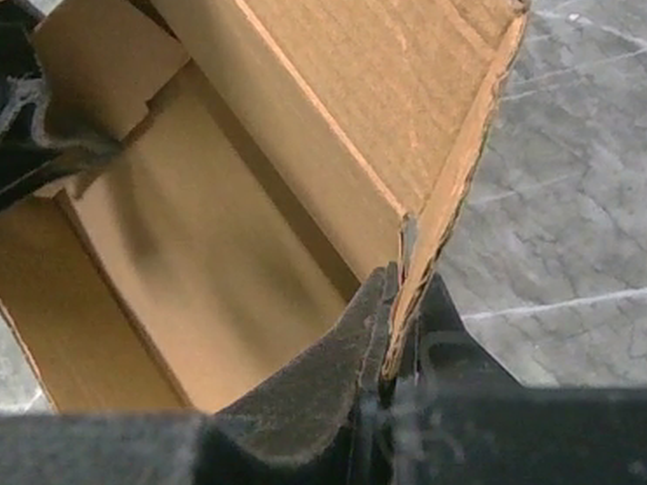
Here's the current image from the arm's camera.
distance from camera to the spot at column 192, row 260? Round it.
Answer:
Around 30 cm.
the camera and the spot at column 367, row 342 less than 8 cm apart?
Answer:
Nope.
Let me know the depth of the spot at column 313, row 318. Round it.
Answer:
Around 28 cm.
